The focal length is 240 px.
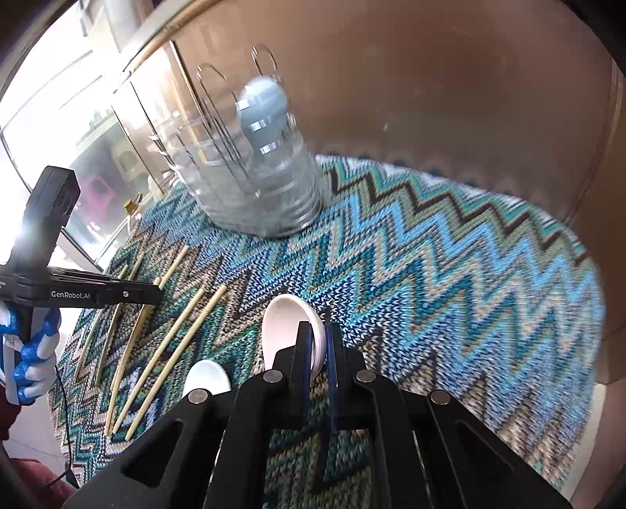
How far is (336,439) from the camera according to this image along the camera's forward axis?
12.4 cm

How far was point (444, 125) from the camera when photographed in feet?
0.625

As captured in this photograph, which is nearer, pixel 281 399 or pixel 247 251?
pixel 281 399

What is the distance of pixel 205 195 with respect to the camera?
209 mm

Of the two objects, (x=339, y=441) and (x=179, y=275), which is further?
(x=179, y=275)

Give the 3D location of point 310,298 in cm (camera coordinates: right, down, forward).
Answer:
(-0.6, 2.5, 18.6)

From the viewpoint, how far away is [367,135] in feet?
0.825

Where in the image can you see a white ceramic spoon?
(292, 325)

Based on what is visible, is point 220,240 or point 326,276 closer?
point 326,276

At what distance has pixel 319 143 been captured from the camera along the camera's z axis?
29.5 cm

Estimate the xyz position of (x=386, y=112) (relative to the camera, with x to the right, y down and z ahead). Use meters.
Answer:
(0.073, -0.165, 0.213)

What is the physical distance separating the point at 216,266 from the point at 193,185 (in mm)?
85

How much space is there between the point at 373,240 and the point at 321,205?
0.066 meters

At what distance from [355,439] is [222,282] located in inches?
6.86

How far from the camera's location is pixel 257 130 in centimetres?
14.1

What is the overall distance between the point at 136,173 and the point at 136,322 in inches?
42.43

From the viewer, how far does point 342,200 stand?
0.245 meters

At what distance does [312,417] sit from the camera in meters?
0.136
